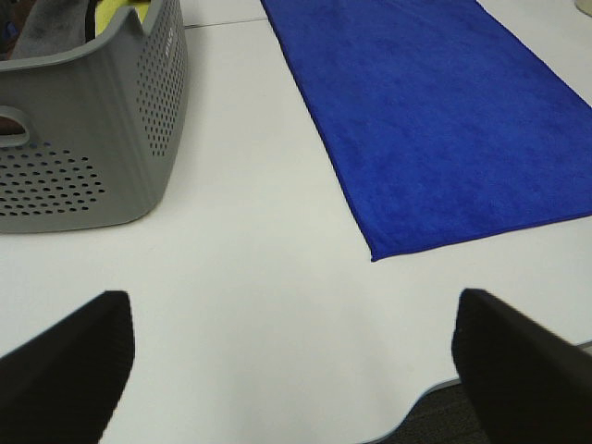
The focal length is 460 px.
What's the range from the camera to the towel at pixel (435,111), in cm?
56 centimeters
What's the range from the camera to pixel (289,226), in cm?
45 centimeters
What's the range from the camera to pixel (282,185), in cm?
49 centimeters
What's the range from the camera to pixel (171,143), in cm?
50 centimeters
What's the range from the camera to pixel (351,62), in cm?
63 centimeters
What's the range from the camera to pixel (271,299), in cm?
40 centimeters
